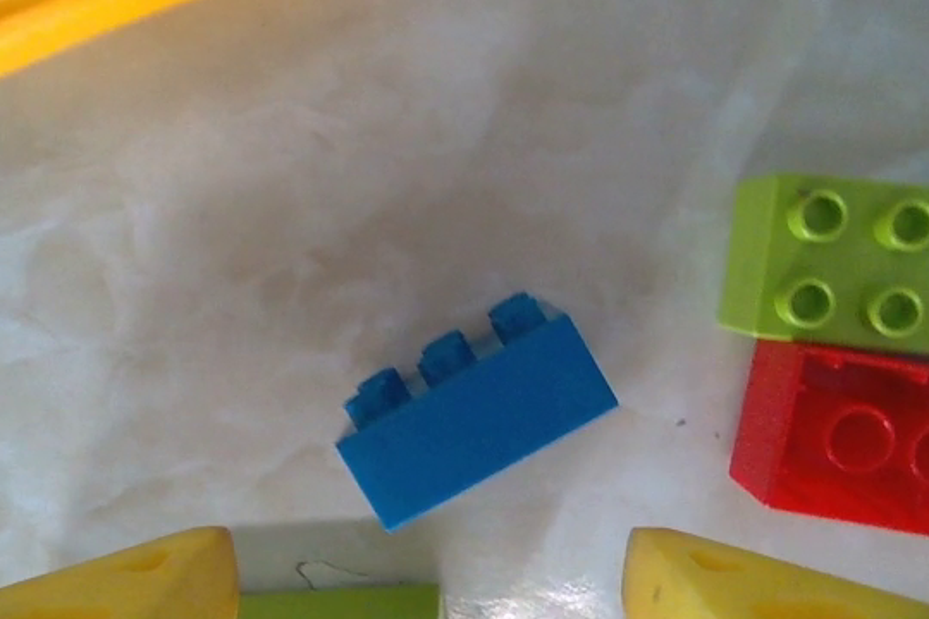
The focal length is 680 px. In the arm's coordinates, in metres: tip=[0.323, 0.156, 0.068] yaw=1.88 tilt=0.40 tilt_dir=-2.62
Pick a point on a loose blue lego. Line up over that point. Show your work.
Loose blue lego: at (479, 430)
Where the gripper would land: (443, 494)
Gap right in the image ≈ 0.007 m
Gap up in the image ≈ 0.011 m
Image right, in the arm's axes = (cos(yaw), sin(yaw)) = (cos(1.88), sin(1.88)) = (-0.304, 0.953)
Image up, in the arm's axes = (-sin(yaw), cos(yaw)) = (-0.953, -0.304)
Move = gap right × image right + gap up × image up = 0.007 × (-0.304, 0.953) + 0.011 × (-0.953, -0.304) = (-0.013, 0.003) m
New position = tip + move = (0.323, 0.156) + (-0.013, 0.003) = (0.310, 0.159) m
Distance to move = √((-0.013)² + 0.003²) = 0.013 m
Lined up before the move (within 0.02 m)? 0.013 < 0.02, so yes
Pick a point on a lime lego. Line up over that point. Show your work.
Lime lego: at (857, 257)
Where the gripper would land: (443, 494)
Gap right in the image ≈ 0.077 m
Gap up in the image ≈ 0.043 m
Image right, in the arm's axes = (cos(yaw), sin(yaw)) = (cos(1.88), sin(1.88)) = (-0.304, 0.953)
Image up, in the arm's axes = (-sin(yaw), cos(yaw)) = (-0.953, -0.304)
Move = gap right × image right + gap up × image up = 0.077 × (-0.304, 0.953) + 0.043 × (-0.953, -0.304) = (-0.064, 0.060) m
New position = tip + move = (0.323, 0.156) + (-0.064, 0.060) = (0.259, 0.216) m
Distance to move = √((-0.064)² + 0.060²) = 0.088 m
Lined up before the move (within 0.02 m)? 0.088 ≥ 0.02, so no
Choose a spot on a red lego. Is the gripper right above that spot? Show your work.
Red lego: at (866, 437)
Where the gripper would land: (443, 494)
Gap right in the image ≈ 0.080 m
Gap up in the image ≈ 0.008 m
Image right, in the arm's axes = (cos(yaw), sin(yaw)) = (cos(1.88), sin(1.88)) = (-0.304, 0.953)
Image up, in the arm's axes = (-sin(yaw), cos(yaw)) = (-0.953, -0.304)
Move = gap right × image right + gap up × image up = 0.080 × (-0.304, 0.953) + 0.008 × (-0.953, -0.304) = (-0.032, 0.074) m
New position = tip + move = (0.323, 0.156) + (-0.032, 0.074) = (0.291, 0.230) m
Distance to move = √((-0.032)² + 0.074²) = 0.081 m
Lined up (within 0.02 m)? 0.081 ≥ 0.02, so no
